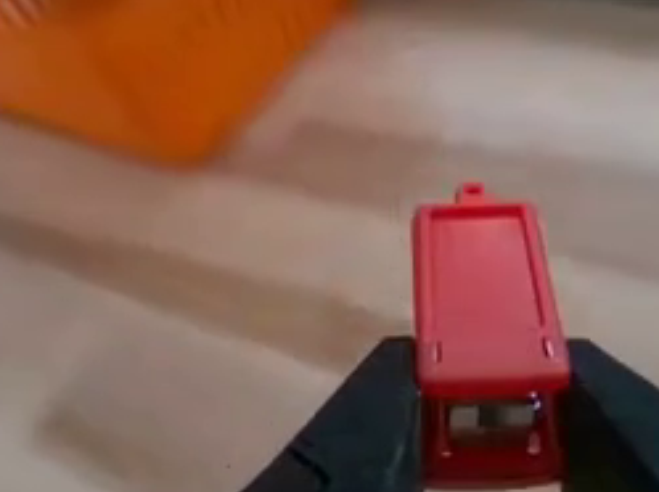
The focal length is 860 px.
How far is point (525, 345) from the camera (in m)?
0.096
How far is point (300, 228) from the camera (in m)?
0.224
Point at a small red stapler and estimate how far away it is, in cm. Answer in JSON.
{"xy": [488, 337], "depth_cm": 9.8}
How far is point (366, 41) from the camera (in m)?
0.273
